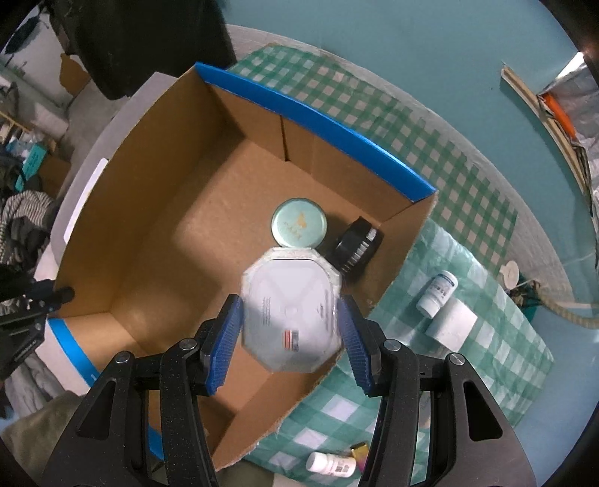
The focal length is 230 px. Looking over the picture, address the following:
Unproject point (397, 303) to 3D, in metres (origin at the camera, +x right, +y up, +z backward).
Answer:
(0.113, -0.065, -0.220)

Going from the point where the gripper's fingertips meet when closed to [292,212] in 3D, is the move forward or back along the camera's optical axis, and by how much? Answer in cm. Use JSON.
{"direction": "forward", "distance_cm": 4.4}

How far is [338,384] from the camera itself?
8.37 inches

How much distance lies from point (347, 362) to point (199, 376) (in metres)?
0.20

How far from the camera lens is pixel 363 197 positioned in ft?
0.66

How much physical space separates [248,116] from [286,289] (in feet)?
0.56

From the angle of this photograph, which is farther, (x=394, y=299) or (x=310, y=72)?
(x=310, y=72)

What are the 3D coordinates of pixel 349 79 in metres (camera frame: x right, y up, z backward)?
(0.196, 0.536, -0.606)

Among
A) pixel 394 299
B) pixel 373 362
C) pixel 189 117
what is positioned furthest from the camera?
pixel 394 299

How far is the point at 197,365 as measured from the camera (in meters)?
0.07

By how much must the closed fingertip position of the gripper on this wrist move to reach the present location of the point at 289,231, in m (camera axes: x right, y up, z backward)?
(-0.002, 0.045, -0.042)

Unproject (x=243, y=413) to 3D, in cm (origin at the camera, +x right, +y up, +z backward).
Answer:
(-4.9, -17.9, -19.0)

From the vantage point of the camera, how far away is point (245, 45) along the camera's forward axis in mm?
748

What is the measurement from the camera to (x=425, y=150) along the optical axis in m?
0.57

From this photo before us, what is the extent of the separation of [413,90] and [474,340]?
686mm

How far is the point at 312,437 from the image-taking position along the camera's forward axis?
204 millimetres

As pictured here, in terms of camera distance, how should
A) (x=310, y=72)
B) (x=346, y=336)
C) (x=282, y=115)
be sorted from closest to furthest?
(x=346, y=336), (x=282, y=115), (x=310, y=72)

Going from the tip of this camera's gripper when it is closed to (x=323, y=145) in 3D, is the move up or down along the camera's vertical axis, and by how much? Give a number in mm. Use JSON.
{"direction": "up", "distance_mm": 110}

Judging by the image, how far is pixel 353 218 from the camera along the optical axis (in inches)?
9.14

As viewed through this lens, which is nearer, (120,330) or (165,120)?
(165,120)

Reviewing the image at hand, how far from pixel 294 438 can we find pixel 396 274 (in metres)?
0.24

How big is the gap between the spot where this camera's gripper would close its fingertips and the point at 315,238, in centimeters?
5.9

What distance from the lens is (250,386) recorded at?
0.22 metres

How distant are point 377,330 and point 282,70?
2.777ft

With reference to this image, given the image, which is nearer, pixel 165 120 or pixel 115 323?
pixel 165 120

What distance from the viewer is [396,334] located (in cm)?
21.6

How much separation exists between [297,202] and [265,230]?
7.1 centimetres
